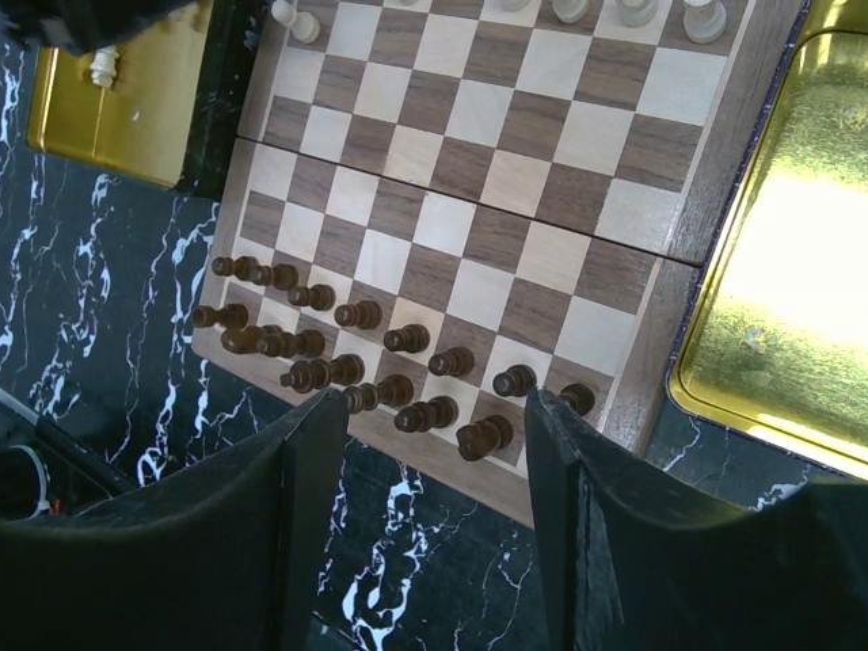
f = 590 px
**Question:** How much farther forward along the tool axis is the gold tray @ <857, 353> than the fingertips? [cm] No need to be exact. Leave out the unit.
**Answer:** 7

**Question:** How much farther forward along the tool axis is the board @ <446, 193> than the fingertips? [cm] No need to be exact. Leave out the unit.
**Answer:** 17

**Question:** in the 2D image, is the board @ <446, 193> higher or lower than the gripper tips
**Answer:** Higher.

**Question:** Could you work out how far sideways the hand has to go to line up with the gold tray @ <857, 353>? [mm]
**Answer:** 175 right

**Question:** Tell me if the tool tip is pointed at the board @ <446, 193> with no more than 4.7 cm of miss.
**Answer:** No.

